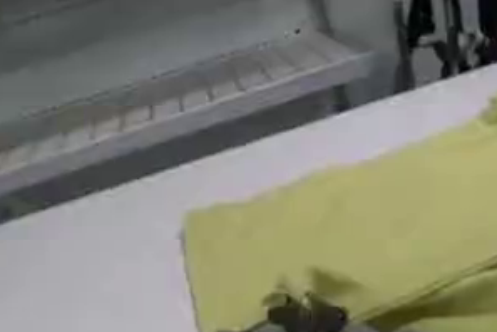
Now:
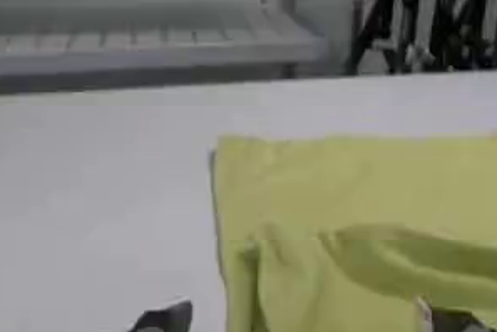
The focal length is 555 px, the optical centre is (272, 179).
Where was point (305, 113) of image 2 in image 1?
[378, 141]
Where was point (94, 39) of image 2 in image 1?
[144, 114]
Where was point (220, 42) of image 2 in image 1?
[266, 84]
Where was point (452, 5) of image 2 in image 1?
out of view
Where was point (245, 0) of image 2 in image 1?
[279, 35]
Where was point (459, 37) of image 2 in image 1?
out of view
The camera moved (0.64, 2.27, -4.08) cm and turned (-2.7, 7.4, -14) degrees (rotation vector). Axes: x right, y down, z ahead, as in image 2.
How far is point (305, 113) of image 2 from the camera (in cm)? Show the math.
In image 1: (378, 141)
Lens distortion: small
Without the rotation = (378, 141) rotated by (2.7, -7.4, 14) degrees = (315, 134)
Shift in y = 134 − 113 = 21 px
Pixels from centre = 134 − 179 = -45 px
Depth = (focal length × move down − pixels from centre × move ahead) ÷ shift = (555 × 2.27 − (-45) × (-4.08)) ÷ 21 = (1259.85 − 183.6) ÷ 21 = 1076.25 ÷ 21 = 51.2 cm
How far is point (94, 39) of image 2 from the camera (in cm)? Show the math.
In image 1: (144, 114)
Lens distortion: small
Without the rotation = (144, 114) rotated by (2.7, -7.4, 14) degrees = (89, 45)
Shift in y = 45 − 39 = 6 px, too small to triangulate
Depth by eye ≈ 105.9 cm
